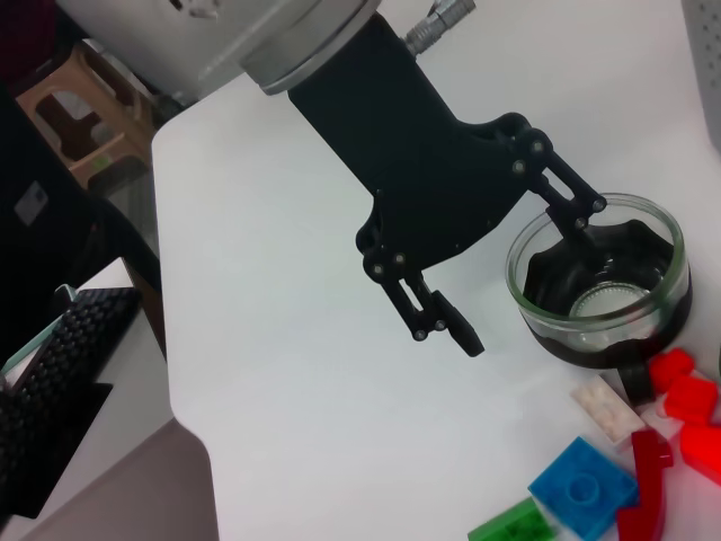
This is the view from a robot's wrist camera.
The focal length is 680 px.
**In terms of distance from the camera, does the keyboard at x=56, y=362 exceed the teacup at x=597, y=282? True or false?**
true

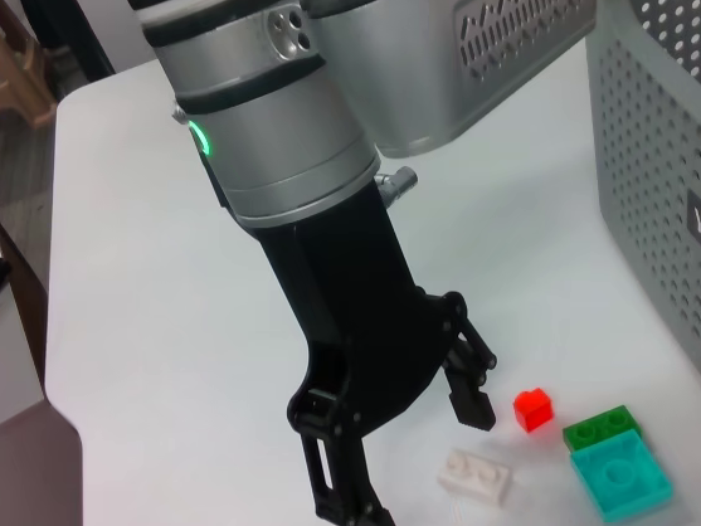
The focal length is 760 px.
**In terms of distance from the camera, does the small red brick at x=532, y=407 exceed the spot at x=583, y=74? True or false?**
false

